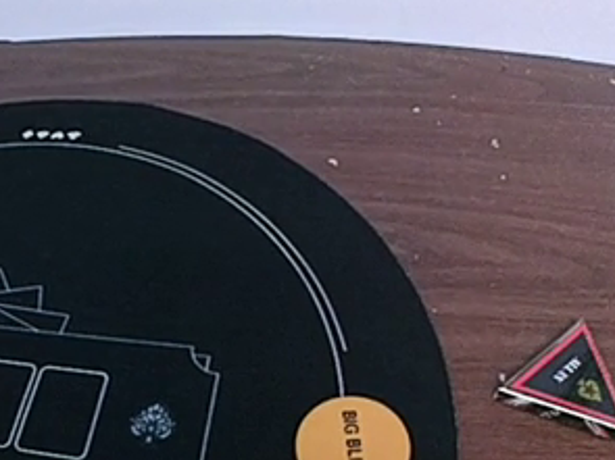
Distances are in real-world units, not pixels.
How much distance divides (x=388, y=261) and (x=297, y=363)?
8.2cm

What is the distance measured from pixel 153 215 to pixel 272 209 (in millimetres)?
66

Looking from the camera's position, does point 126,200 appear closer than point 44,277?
No

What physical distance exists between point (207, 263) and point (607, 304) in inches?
8.47

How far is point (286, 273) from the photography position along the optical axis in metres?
0.358

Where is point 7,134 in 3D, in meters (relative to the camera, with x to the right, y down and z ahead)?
(-0.197, -0.067, 0.439)

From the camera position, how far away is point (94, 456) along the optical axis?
27.5 centimetres

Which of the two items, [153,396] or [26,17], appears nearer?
[153,396]

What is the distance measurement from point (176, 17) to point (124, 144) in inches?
6.41

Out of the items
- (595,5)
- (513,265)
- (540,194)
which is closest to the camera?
(513,265)

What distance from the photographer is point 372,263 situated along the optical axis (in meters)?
0.366

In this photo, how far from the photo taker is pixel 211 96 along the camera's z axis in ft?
1.570

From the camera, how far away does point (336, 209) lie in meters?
0.395

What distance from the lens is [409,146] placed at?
0.447m

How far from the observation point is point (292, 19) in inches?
21.55

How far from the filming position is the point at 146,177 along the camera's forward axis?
1.344 feet

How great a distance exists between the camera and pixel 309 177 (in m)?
0.415

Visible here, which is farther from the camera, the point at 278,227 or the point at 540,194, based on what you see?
the point at 540,194

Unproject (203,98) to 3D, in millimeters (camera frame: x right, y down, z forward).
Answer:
(-70, -90, 476)

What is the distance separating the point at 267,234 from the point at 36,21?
0.312m

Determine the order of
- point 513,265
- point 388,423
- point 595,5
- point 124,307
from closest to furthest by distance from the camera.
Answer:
point 388,423 → point 124,307 → point 513,265 → point 595,5

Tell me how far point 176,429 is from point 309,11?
366 millimetres

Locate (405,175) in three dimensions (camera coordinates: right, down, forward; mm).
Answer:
(59, -33, 426)
